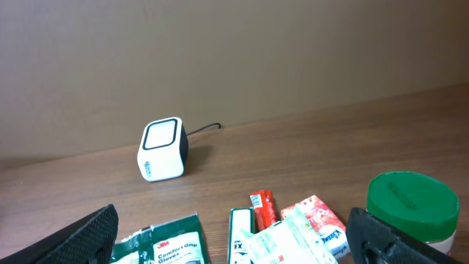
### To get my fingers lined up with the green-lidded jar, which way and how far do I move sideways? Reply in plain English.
It's 13.8 cm right.

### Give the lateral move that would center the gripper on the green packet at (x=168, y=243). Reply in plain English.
8.5 cm left or so.

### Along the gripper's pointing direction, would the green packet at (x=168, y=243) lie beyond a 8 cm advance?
Yes

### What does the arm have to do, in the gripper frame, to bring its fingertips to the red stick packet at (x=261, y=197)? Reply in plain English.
It's 4.2 cm right, 16.7 cm down and 21.1 cm forward.

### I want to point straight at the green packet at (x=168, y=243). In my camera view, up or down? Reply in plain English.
Down, in its own frame.

